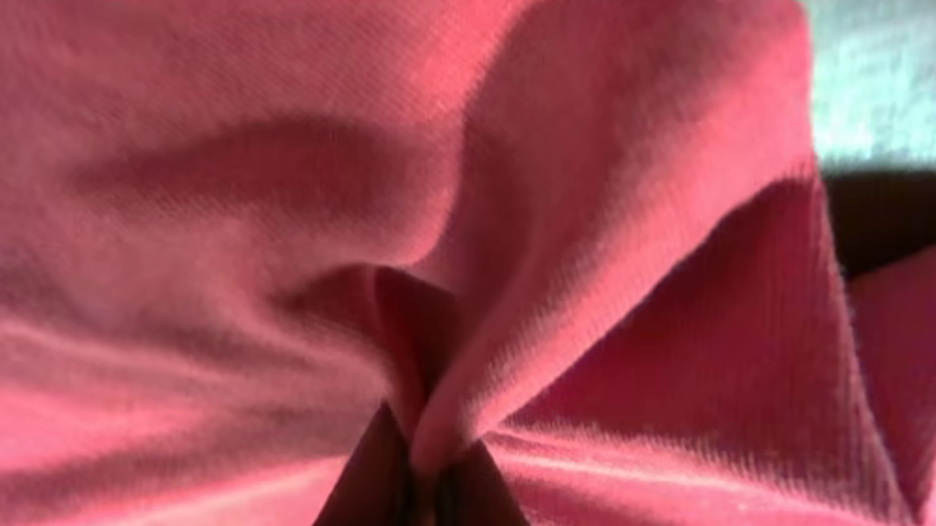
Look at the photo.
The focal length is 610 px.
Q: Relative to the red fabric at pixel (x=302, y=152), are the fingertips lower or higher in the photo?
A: lower
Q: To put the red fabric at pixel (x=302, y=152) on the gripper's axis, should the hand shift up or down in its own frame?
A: up
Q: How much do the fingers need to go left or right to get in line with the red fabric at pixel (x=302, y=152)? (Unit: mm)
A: left: 16 mm
